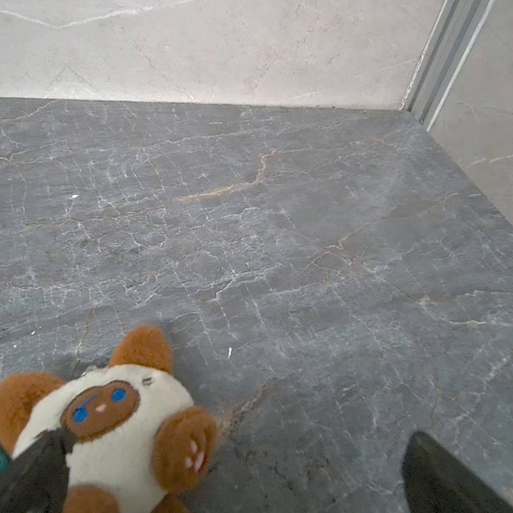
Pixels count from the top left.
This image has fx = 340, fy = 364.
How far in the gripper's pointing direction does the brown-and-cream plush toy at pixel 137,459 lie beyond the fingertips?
19mm
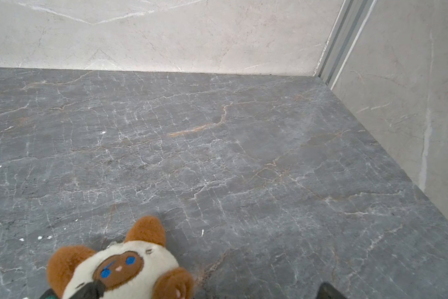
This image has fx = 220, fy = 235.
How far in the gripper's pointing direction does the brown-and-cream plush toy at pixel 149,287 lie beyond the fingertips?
25mm
